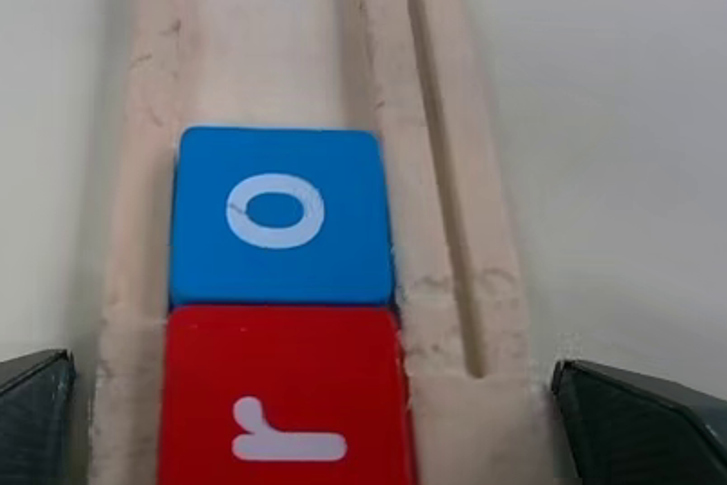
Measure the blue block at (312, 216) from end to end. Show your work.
Physical size ≈ 3.1 cm
Endpoints: (174, 216), (387, 216)
Size in the image = 387 - 174 = 213 px
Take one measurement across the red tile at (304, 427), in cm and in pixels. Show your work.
Physical size ≈ 3.1 cm
Endpoints: (161, 427), (409, 427)
Size in the image = 409 - 161 = 248 px
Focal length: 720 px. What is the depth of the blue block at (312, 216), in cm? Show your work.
Distance = focal length * physical size / size in the image = 720 * 3.1 / 213 = 10.5 cm
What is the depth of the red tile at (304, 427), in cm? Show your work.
Distance = focal length * physical size / size in the image = 720 * 3.1 / 248 = 9.0 cm
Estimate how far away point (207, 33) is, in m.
0.132
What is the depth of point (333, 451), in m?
0.087
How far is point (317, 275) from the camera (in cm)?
9.7
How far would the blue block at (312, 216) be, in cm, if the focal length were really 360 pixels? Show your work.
Distance = focal length * physical size / size in the image = 360 * 3.1 / 213 = 5.2 cm
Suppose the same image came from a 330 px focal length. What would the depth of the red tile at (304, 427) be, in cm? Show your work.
Distance = focal length * physical size / size in the image = 330 * 3.1 / 248 = 4.1 cm
